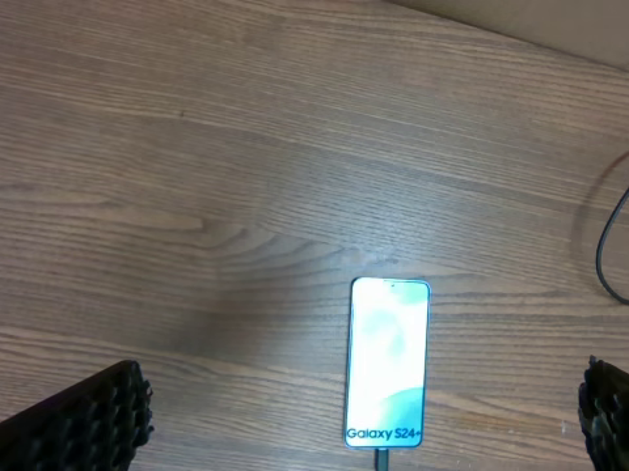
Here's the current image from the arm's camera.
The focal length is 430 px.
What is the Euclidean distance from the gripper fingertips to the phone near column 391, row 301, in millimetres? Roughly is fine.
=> About 312 mm from the phone.
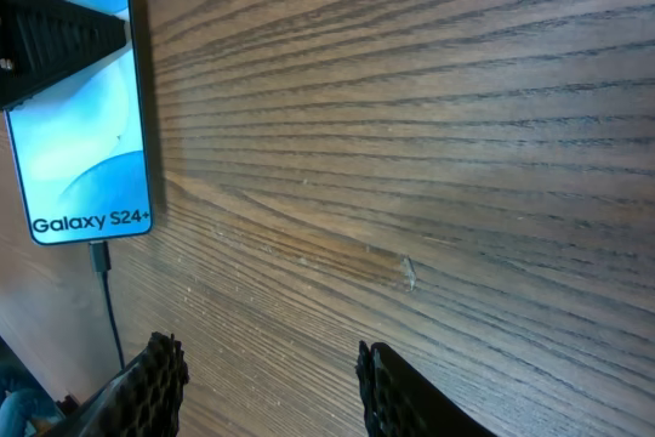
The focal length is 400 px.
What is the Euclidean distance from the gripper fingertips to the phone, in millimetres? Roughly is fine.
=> About 205 mm from the phone.
